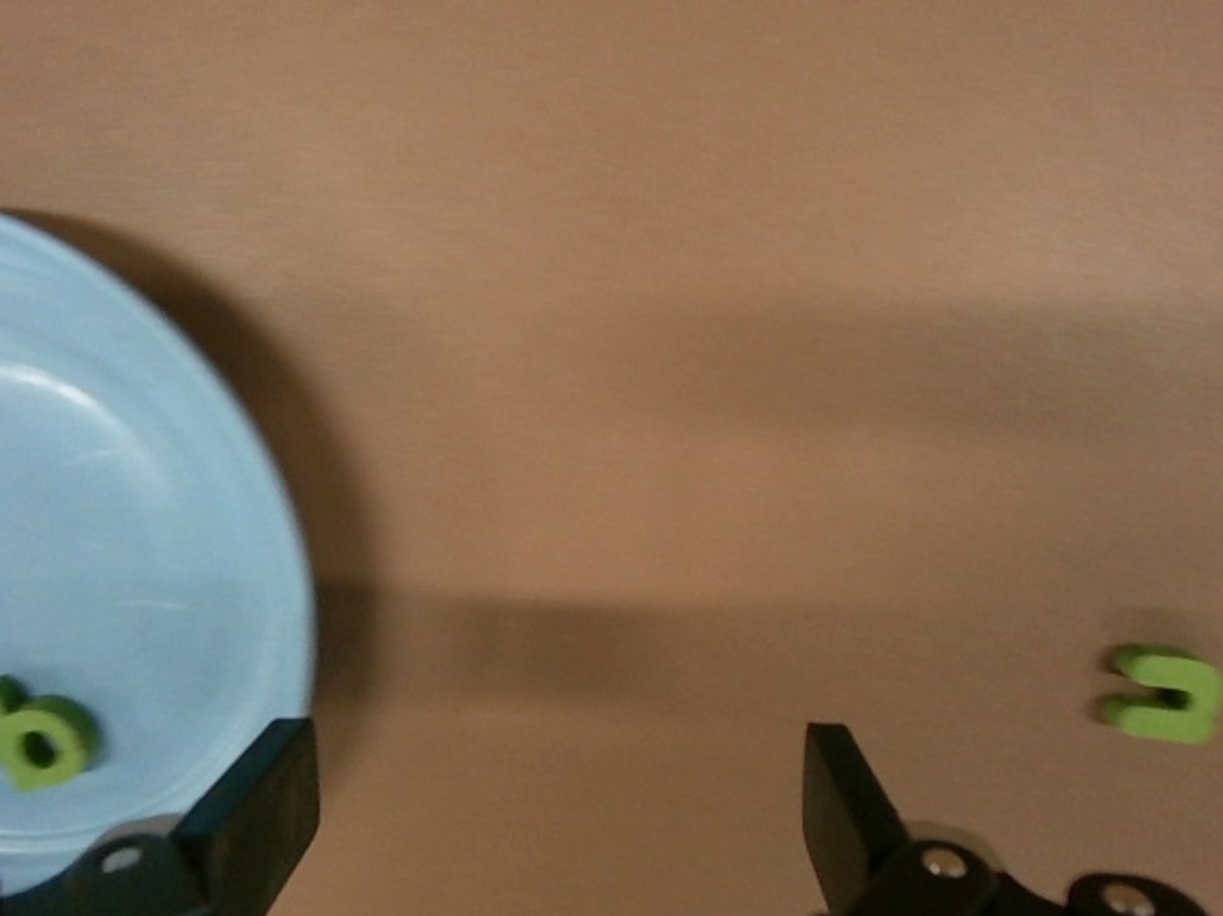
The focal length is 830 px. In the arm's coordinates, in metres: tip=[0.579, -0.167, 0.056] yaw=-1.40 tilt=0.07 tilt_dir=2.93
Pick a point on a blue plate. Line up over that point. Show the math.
Blue plate: pixel (112, 563)
Where the gripper would land: (580, 650)
Gap right in the picture ~ -0.124 m
Gap up in the picture ~ 0.026 m
Picture right, in the arm's axes = (cos(yaw), sin(yaw)) = (cos(-1.40), sin(-1.40)) = (0.170, -0.985)
Picture up, in the arm's axes = (-sin(yaw), cos(yaw)) = (0.985, 0.170)
Move = gap right * picture right + gap up * picture up = -0.124 * (0.170, -0.985) + 0.026 * (0.985, 0.170) = (0.005, 0.127) m
Goal = tip + move = (0.579, -0.167) + (0.005, 0.127) = (0.584, -0.040) m
Distance to move = sqrt(0.005**2 + 0.127**2) = 0.127 m
Lined up to begin with (within 0.02 m)? 0.127 >= 0.02, so no
